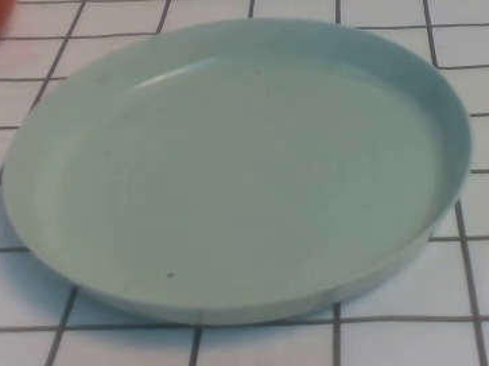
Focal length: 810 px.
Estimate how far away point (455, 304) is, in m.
0.293
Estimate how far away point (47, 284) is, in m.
0.313
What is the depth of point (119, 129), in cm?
37.5
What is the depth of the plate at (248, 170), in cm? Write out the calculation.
Real span: about 18.6 cm
Opposite edges: (3, 190), (469, 154)
Span in pixels = sqrt((469 - 3)^2 + (190 - 154)^2) = 467 px
Distance = focal length * real span / span in pixels = 810 * 18.6 / 467 = 32.3 cm
